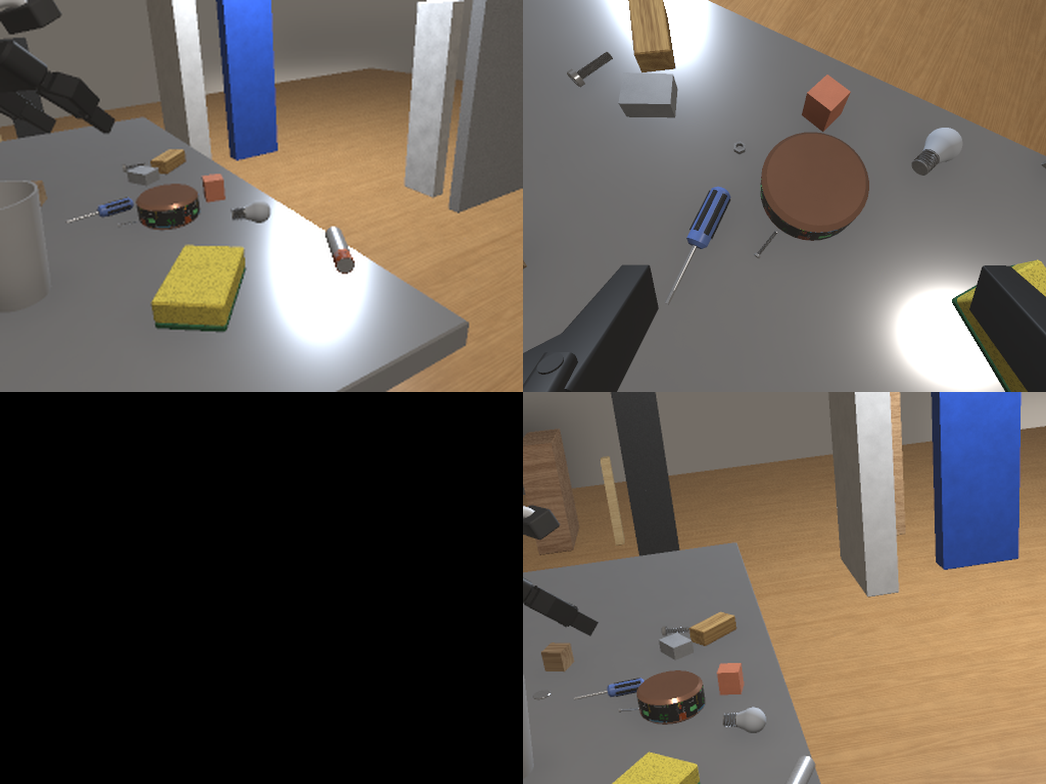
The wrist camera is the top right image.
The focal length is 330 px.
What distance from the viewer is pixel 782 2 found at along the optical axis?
138.1cm

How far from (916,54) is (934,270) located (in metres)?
1.330

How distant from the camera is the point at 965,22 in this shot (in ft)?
4.748

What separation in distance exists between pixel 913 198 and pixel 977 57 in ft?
4.654

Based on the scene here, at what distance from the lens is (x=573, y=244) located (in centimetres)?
24.8

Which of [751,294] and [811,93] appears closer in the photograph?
[751,294]

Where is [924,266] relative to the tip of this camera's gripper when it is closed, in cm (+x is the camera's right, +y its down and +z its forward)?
(10.6, 2.8, 16.3)

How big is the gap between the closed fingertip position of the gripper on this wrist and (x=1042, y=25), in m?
1.982

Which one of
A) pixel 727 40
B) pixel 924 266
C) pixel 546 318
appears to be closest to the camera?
pixel 546 318

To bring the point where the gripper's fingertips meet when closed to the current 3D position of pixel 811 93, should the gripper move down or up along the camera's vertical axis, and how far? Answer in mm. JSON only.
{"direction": "up", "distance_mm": 118}

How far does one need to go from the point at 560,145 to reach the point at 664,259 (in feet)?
0.446

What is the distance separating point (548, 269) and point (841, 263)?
0.220 metres

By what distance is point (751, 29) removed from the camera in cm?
34.3

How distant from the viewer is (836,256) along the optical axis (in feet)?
0.868

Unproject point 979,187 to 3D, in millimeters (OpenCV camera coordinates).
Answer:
(181, -8, 301)

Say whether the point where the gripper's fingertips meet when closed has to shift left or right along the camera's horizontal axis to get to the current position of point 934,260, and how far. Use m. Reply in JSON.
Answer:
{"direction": "right", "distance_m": 0.115}

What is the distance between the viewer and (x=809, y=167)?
25.2cm

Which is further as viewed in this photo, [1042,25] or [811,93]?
[1042,25]

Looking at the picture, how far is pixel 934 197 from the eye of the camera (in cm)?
29.2

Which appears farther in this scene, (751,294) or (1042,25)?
(1042,25)

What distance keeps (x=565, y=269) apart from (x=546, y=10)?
0.266 metres

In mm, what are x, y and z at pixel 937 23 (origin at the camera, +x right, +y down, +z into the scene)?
(674, -754, 1426)

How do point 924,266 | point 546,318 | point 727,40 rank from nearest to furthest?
point 546,318 < point 924,266 < point 727,40

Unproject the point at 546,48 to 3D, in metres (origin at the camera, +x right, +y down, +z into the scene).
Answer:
(-0.226, -0.140, 0.309)

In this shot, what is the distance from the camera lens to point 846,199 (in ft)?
0.804

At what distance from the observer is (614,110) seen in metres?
0.293

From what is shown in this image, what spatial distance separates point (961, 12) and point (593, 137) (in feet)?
5.638
